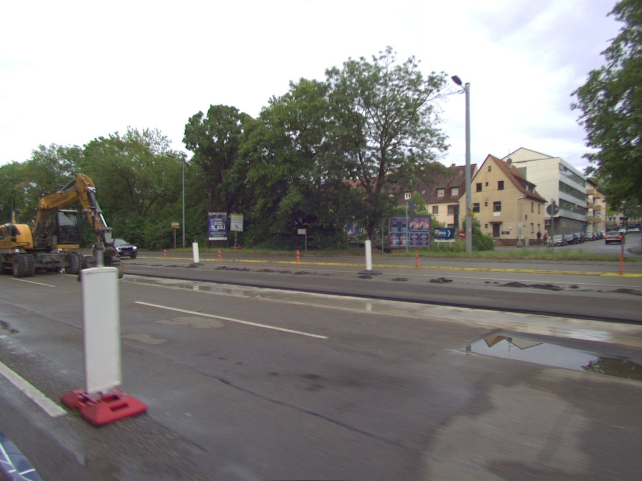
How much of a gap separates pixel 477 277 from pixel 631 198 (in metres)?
32.2

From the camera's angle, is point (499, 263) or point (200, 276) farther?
point (499, 263)

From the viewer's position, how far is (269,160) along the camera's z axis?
113ft

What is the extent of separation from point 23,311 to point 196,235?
37.6 m

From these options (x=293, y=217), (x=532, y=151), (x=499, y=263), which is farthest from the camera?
(x=532, y=151)

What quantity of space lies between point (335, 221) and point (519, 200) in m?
32.0

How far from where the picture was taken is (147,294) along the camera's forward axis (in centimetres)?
1163

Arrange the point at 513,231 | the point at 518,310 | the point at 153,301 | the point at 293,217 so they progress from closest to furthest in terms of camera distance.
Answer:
1. the point at 518,310
2. the point at 153,301
3. the point at 293,217
4. the point at 513,231

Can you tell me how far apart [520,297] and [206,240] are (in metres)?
38.2

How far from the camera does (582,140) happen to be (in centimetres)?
2941

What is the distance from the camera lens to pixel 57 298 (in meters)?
11.3

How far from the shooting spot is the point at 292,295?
11321mm

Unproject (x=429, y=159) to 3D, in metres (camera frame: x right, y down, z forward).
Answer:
(9.47, -6.94, 35.35)

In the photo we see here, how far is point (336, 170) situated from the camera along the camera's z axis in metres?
31.9

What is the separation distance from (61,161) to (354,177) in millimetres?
58342

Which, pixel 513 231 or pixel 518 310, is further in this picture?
pixel 513 231

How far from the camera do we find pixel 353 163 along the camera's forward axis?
2875 cm

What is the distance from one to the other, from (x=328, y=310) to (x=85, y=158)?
1680 inches

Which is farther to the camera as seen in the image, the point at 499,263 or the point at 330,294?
the point at 499,263

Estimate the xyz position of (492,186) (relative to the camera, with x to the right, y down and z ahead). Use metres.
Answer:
(23.86, -7.33, 56.37)

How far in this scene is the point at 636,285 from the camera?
11.2 metres

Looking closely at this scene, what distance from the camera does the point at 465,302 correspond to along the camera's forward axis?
29.0ft

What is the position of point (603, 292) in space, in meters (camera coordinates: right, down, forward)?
(6.76, 1.21, 9.75)
